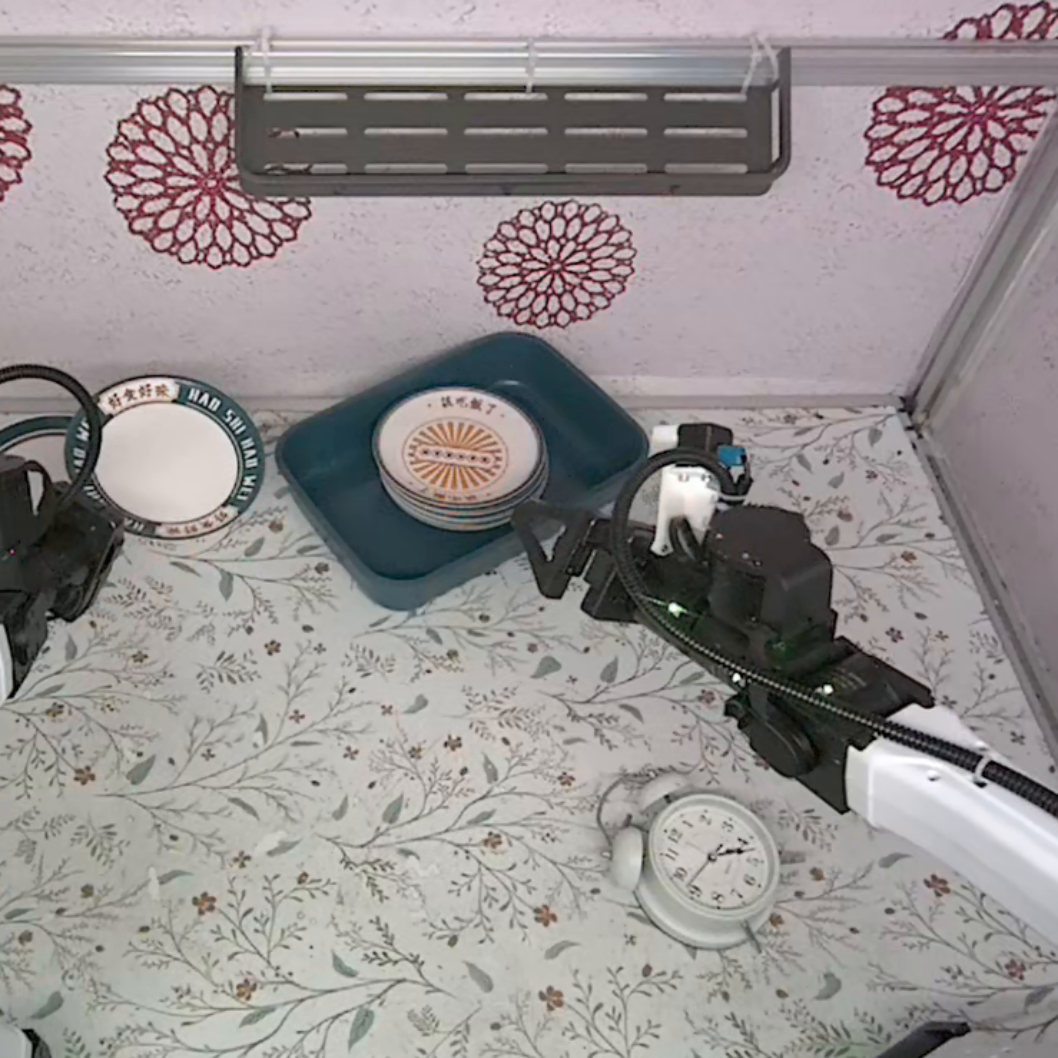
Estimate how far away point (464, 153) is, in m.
0.96
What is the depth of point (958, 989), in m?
0.83
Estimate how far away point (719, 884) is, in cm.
84.6
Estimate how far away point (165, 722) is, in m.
0.99
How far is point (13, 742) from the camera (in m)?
0.97
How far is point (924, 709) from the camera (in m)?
0.58
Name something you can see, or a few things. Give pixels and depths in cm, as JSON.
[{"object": "white alarm clock", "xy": [702, 866], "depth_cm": 85.1}]
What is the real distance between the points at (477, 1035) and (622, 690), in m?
0.34
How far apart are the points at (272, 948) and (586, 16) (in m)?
0.84
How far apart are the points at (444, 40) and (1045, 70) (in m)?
0.54
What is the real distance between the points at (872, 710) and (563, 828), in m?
0.39
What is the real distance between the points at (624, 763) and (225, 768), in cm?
35.8
